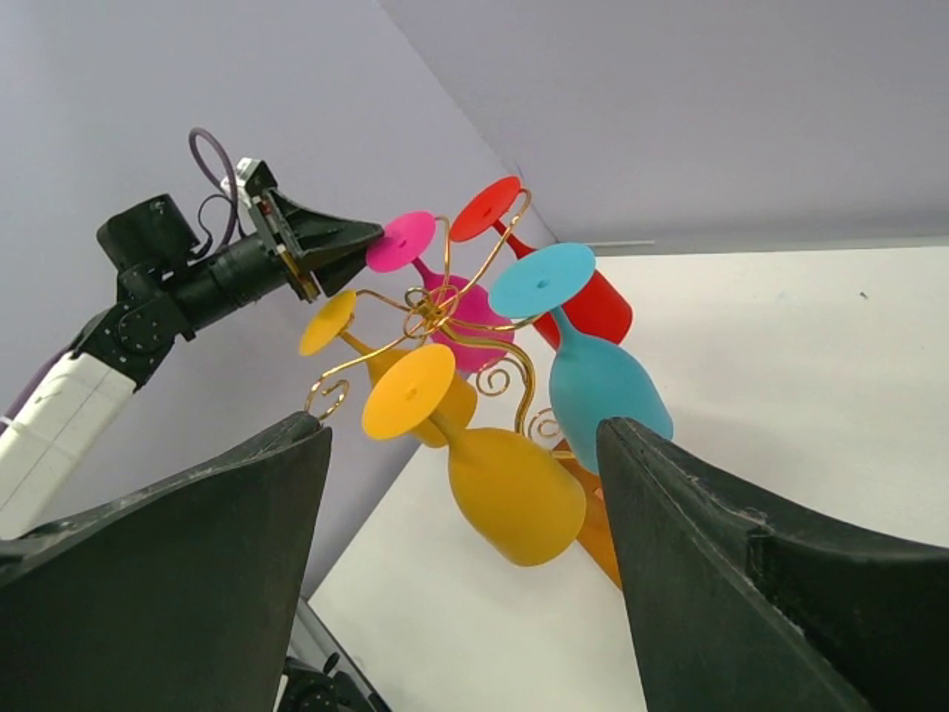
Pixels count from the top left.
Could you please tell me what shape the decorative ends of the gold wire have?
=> Curled spirals
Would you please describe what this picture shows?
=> Colourful wine glasses hang upside down from a curly gold wire holder above a white surface, with a black and white robot arm reaching toward them and dark gripper fingers in the foreground.
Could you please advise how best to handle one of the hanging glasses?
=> Grip it gently and slide it off the wire.
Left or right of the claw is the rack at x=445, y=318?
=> left
